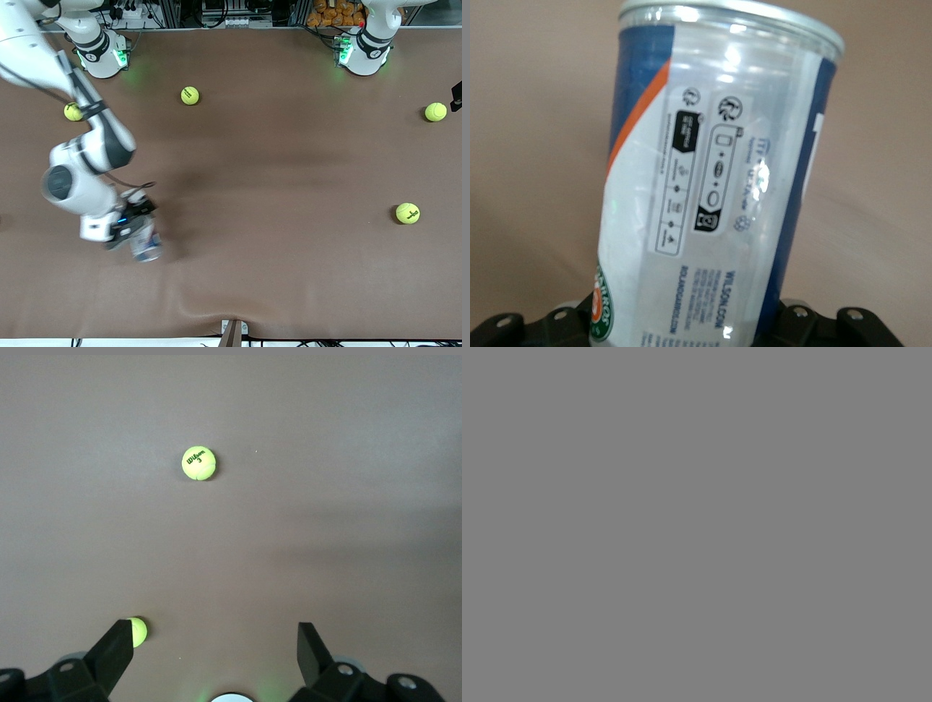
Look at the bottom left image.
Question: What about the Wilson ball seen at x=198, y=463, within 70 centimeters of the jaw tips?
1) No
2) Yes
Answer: 2)

